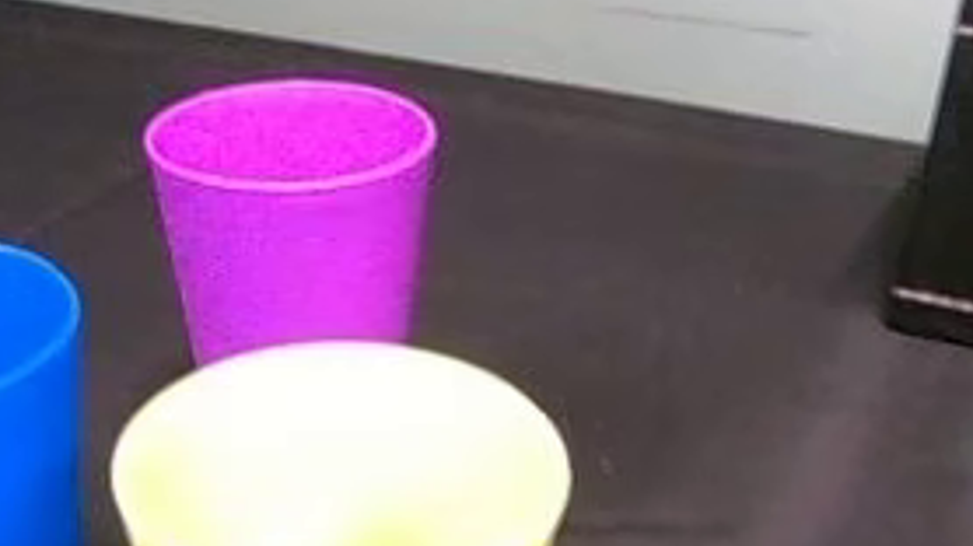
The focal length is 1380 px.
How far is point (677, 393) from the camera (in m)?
0.360
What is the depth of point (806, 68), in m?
0.753
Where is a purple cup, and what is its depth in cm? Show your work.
Location: (267, 264)
Edges: (167, 229), (425, 201)
Apparent span = √((425 − 167)² + (229 − 201)²) = 260 px
True span ≈ 5.5 cm
Distance from the camera = focal length × true span ÷ apparent span = 1380 × 5.5 ÷ 260 = 29.2 cm
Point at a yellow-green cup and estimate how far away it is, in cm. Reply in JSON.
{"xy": [337, 509], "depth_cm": 22.7}
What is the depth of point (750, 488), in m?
0.323
